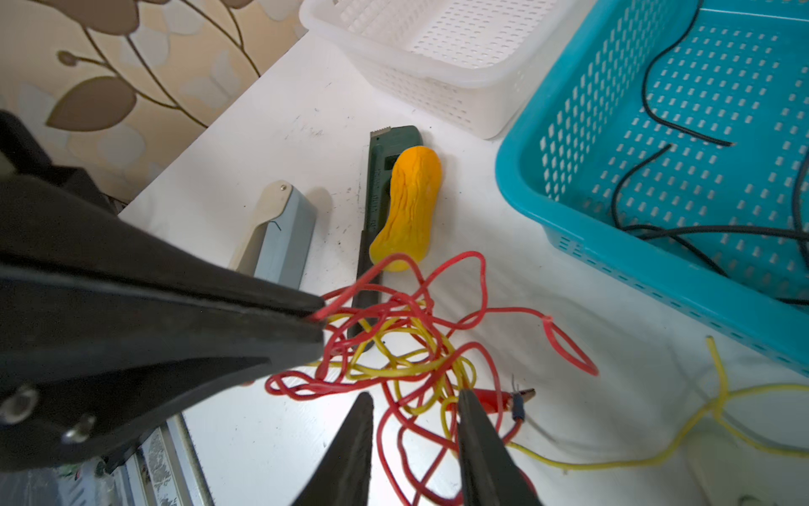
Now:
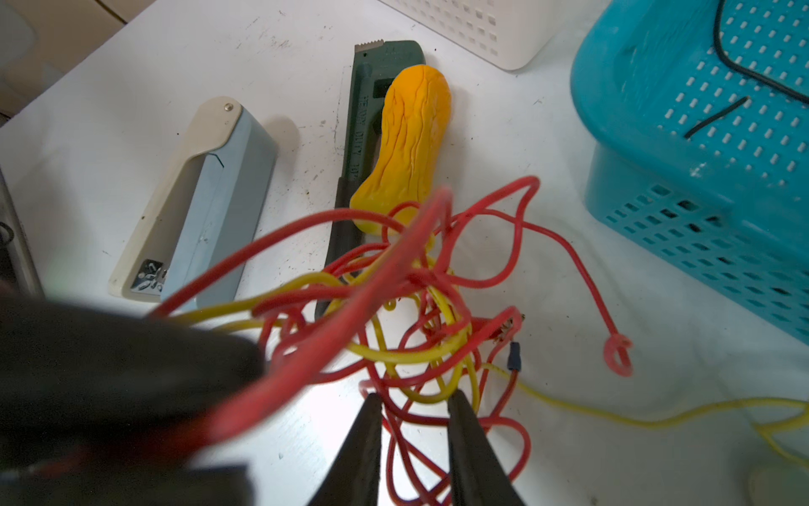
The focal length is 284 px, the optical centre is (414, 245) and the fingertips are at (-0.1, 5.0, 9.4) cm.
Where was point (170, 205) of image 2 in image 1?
[245, 259]
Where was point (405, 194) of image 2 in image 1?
[407, 241]
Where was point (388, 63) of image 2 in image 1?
[394, 144]
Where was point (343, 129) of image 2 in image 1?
[364, 193]
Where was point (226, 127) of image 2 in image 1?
[282, 202]
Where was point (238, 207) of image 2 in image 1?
[291, 259]
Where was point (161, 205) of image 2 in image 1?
[239, 260]
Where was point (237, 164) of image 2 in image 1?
[289, 227]
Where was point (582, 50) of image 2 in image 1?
[500, 153]
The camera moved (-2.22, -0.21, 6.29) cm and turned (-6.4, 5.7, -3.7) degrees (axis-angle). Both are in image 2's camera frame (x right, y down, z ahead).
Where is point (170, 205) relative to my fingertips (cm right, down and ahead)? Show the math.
In image 1: (245, 259)
Lens distortion: small
Without the rotation = (245, 259) rotated by (6.4, -5.7, 3.7) degrees = (204, 214)
Shift in x = 204 - 170 = 34 px
Pixels from centre = 204 - 414 = -210 px
Depth = (focal length * move right - pixels from centre * move ahead) / shift = (284 * (-2.22) - (-210) * 6.29) / 34 = (-630.48 - (-1320.9)) / 34 = 690.42 / 34 = 20.3 cm
Right of the camera ~ -17.6 cm
Down from the camera ~ -2.7 cm
Offset = (right, down, depth) - fingertips = (-17.6, -2.7, 20.3) - (-0.1, 5.0, 9.4) = (-17.5, -7.7, 10.9) cm
Would the fingertips close on that exact spot? no
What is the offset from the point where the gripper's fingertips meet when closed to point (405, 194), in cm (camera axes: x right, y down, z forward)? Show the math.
In image 1: (407, 241)
Lens distortion: small
Without the rotation = (407, 241) rotated by (6.4, -5.7, 3.7) degrees = (380, 208)
Shift in x = 380 - 405 = -25 px
Pixels from centre = 380 - 414 = -34 px
Depth = (focal length * move right - pixels from centre * move ahead) / shift = (284 * (-2.22) - (-34) * 6.29) / (-25) = (-630.48 - (-213.86)) / (-25) = -416.62 / (-25) = 16.7 cm
Right of the camera ~ -0.6 cm
Down from the camera ~ -2.8 cm
Offset = (right, down, depth) - fingertips = (-0.6, -2.8, 16.7) - (-0.1, 5.0, 9.4) = (-0.5, -7.8, 7.3) cm
Would the fingertips close on that exact spot? no
